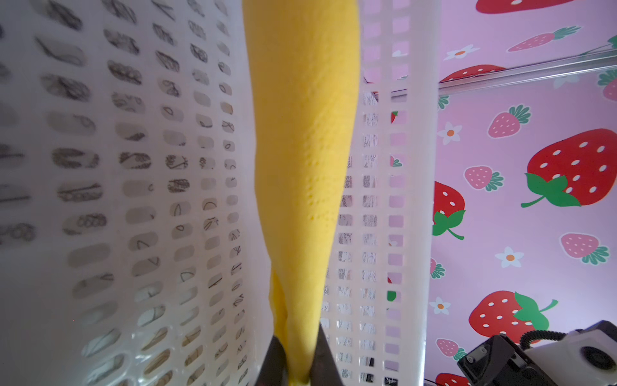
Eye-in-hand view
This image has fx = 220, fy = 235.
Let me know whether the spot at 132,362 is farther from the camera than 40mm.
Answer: Yes.
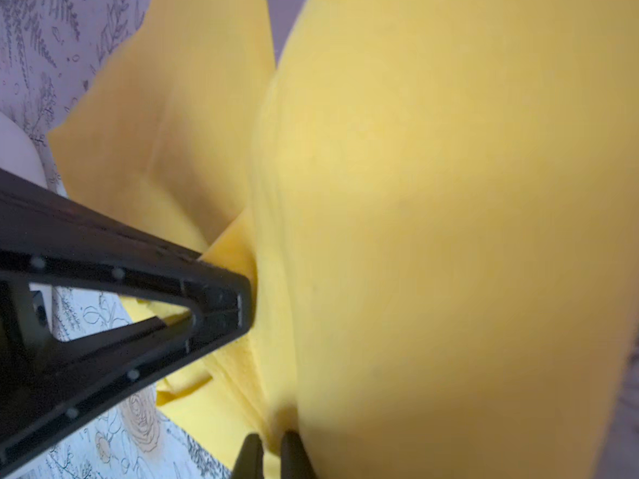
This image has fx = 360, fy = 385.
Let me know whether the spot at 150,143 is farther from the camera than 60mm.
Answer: Yes.
